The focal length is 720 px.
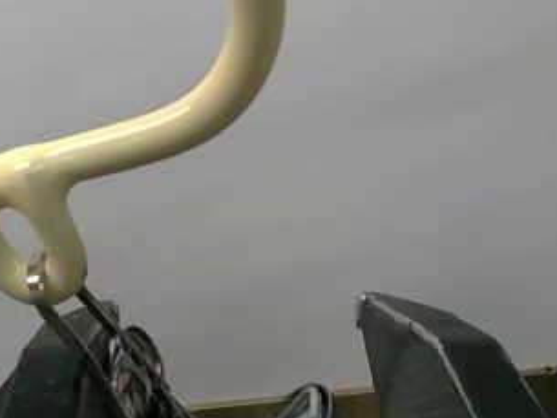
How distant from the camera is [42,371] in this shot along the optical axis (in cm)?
7.5

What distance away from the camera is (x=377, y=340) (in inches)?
3.98

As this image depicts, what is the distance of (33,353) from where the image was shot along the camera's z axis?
3.07 inches

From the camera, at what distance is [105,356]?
0.284 ft

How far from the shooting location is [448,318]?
0.289ft

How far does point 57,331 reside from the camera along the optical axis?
0.08 m

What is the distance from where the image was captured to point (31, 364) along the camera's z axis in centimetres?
7.6

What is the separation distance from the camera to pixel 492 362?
0.258 feet

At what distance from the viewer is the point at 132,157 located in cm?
8.0
